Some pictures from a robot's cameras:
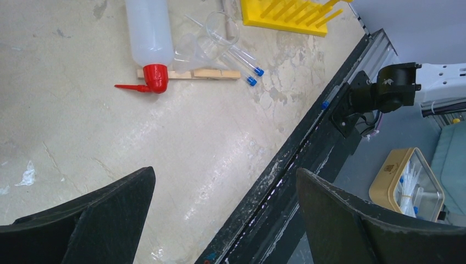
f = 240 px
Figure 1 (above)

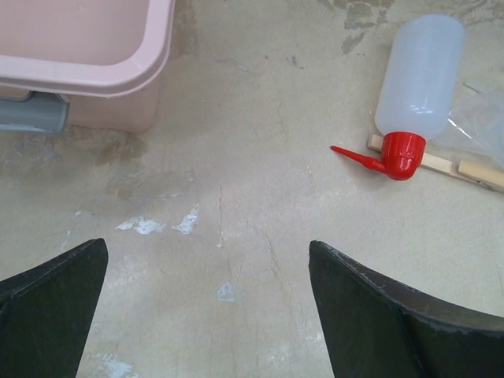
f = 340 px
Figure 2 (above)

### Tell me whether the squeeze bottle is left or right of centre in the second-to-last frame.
Left.

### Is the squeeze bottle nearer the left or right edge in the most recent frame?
Right.

